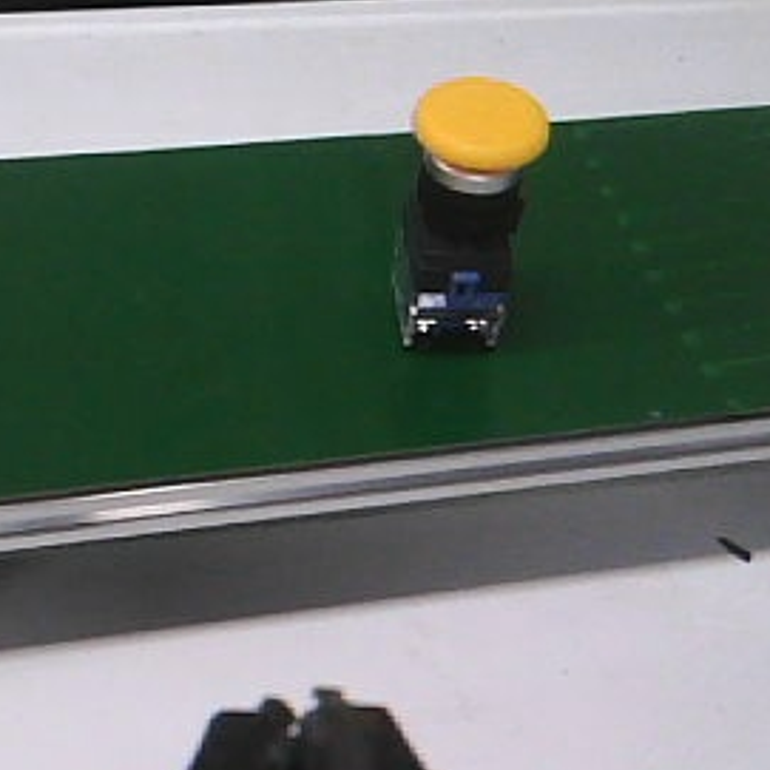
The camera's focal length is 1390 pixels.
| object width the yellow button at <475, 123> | 3.7 cm |
